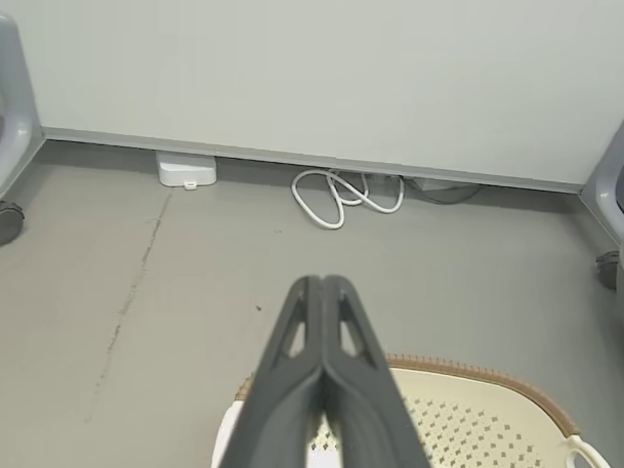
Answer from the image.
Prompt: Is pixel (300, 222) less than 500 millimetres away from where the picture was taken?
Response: No

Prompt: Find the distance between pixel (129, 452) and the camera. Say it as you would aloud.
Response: Four hundred ninety-five millimetres

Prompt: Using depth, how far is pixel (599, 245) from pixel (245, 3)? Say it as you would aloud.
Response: Seven hundred eleven millimetres

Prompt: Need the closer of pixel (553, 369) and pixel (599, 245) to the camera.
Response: Pixel (553, 369)

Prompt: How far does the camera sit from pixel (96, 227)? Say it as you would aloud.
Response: Seven hundred thirty-four millimetres

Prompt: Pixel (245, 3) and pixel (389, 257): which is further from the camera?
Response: Pixel (389, 257)

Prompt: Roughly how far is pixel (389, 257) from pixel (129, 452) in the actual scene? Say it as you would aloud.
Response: Four hundred forty-seven millimetres

